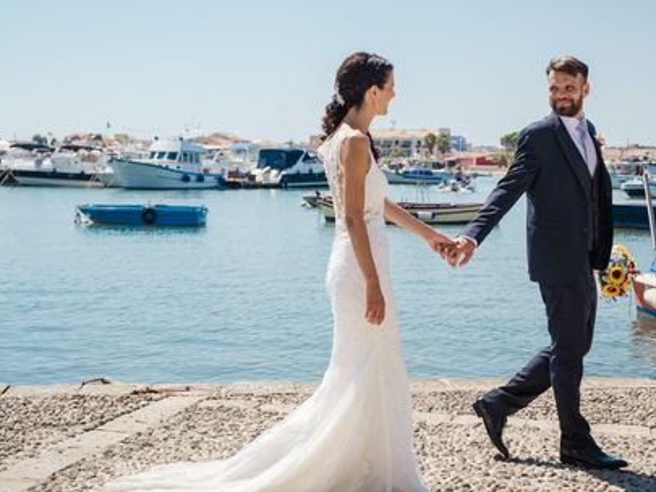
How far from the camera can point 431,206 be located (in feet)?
138

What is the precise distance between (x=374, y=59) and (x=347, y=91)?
23 cm

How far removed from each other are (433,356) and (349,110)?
1197 cm

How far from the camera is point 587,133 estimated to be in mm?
5393

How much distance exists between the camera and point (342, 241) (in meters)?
4.79

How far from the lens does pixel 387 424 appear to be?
467 cm

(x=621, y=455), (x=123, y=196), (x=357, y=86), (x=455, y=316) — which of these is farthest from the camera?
(x=123, y=196)

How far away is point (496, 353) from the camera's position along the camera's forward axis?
16.8 m

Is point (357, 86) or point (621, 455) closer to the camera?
point (357, 86)

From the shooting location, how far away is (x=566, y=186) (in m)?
5.29

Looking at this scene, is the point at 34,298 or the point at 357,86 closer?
the point at 357,86

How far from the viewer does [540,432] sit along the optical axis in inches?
240

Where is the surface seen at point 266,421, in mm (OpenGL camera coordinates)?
(-430, -1232, -6446)

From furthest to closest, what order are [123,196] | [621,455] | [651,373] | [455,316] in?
[123,196] > [455,316] > [651,373] > [621,455]

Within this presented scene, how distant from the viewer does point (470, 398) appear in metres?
7.06

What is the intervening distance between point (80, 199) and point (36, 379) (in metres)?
61.8

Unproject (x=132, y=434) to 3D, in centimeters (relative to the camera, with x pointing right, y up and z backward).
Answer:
(-130, -125, -613)

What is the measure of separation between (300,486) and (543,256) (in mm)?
1903

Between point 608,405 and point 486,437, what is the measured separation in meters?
1.42

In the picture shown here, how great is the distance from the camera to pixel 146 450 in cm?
574

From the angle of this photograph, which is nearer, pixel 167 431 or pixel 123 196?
pixel 167 431

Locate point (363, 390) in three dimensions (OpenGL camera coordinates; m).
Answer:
(0.18, -0.74, -4.67)

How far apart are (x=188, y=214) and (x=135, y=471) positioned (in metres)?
43.6
